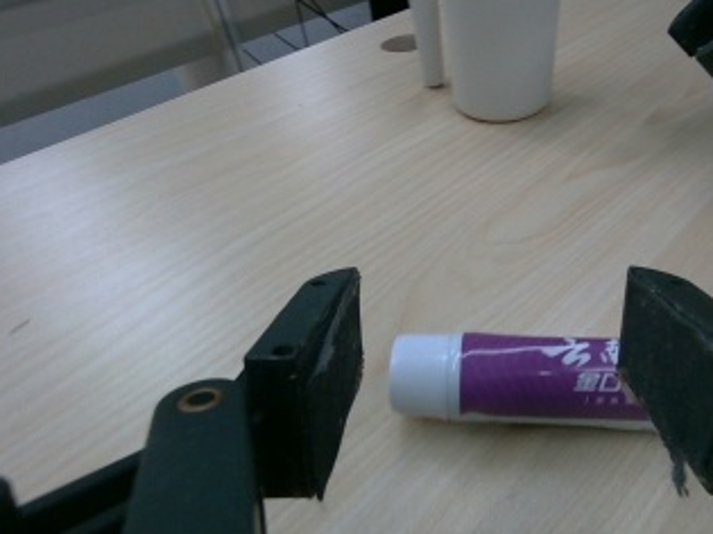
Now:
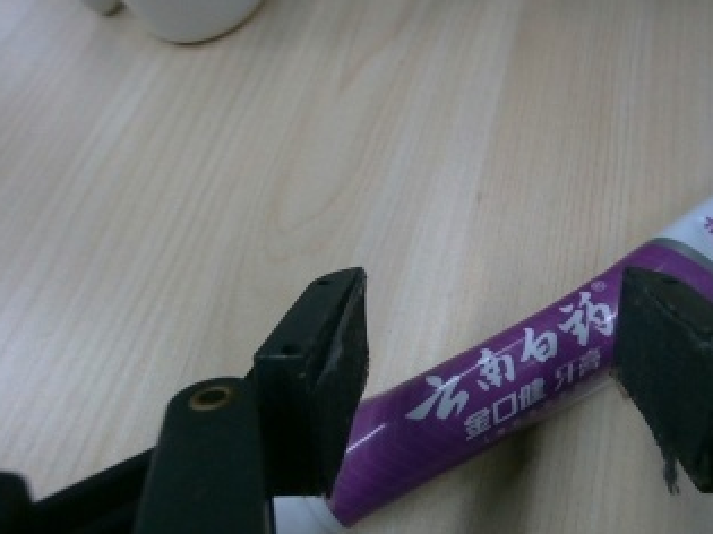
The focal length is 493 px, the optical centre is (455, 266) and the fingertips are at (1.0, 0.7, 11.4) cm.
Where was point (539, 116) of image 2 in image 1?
[711, 250]
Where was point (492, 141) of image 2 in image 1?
[665, 251]
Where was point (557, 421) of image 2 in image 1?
[618, 439]
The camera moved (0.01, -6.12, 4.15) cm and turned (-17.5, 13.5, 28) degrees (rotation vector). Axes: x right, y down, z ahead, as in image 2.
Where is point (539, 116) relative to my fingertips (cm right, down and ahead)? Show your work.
Match in image 1: (711, 250)
Lens distortion: small
Without the rotation = (711, 250) rotated by (17.5, -13.5, -28) degrees = (524, 11)
Shift in y = 11 − 116 = -105 px
Pixels from centre = 11 − 266 = -255 px
Depth = (focal length × move down − pixels from centre × move ahead) / shift = (493 × (-6.12) − (-255) × 4.15) / (-105) = (-3017.16 − (-1058.25)) / (-105) = -1958.91 / (-105) = 18.7 cm
Right of the camera = (x − centre x) × depth / focal length = (539 − 455) × 18.7 / 493 = 3.2 cm
Down from the camera = (y − centre y) × depth / focal length = (116 − 266) × 18.7 / 493 = -5.7 cm
Offset = (right, down, depth) − fingertips = (3.2, -5.7, 18.7) − (1.0, 0.7, 11.4) = (2.2, -6.4, 7.3) cm
Would closing now pinch that exact spot? no
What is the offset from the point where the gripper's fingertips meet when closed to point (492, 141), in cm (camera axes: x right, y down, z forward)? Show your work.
Match in image 1: (665, 251)
Lens distortion: small
Without the rotation = (665, 251) rotated by (17.5, -13.5, -28) degrees = (485, 32)
Shift in y = 32 − 141 = -109 px
Pixels from centre = 32 − 266 = -234 px
Depth = (focal length × move down − pixels from centre × move ahead) / shift = (493 × (-6.12) − (-234) × 4.15) / (-109) = (-3017.16 − (-971.1)) / (-109) = -2046.06 / (-109) = 18.8 cm
Right of the camera = (x − centre x) × depth / focal length = (492 − 455) × 18.8 / 493 = 1.4 cm
Down from the camera = (y − centre y) × depth / focal length = (141 − 266) × 18.8 / 493 = -4.8 cm
Offset = (right, down, depth) − fingertips = (1.4, -4.8, 18.8) − (1.0, 0.7, 11.4) = (0.4, -5.5, 7.4) cm
Would closing now pinch that exact spot? no
